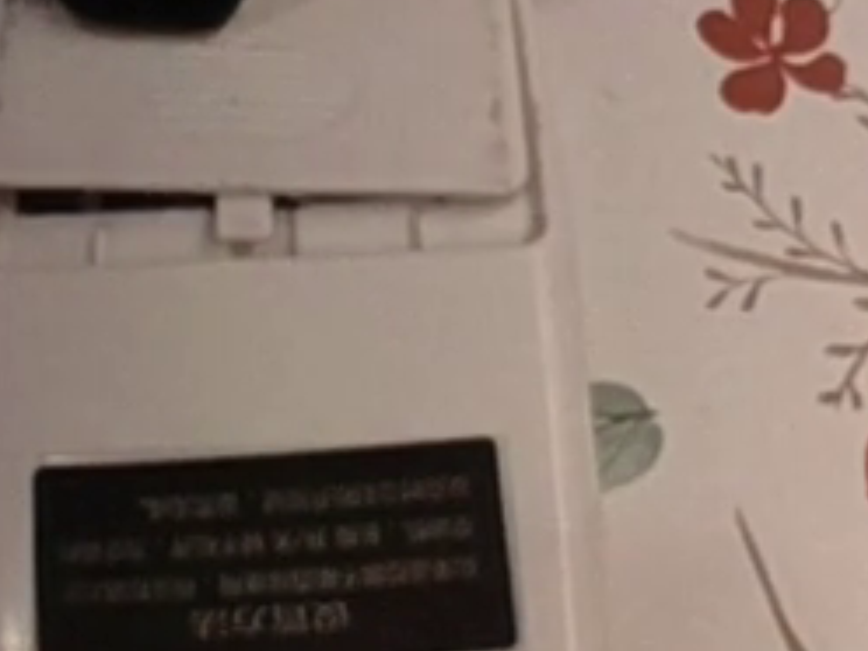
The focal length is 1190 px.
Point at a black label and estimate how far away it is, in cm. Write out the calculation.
Location: (323, 558)
Opposite edges: (37, 576), (505, 546)
Size in the image = √((505 − 37)² + (576 − 546)²) = 469 px
Real size ≈ 3.6 cm
Distance from the camera = focal length × real size / size in the image = 1190 × 3.6 / 469 = 9.1 cm
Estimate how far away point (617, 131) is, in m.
0.124
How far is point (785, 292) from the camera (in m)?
0.117
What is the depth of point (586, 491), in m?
0.093
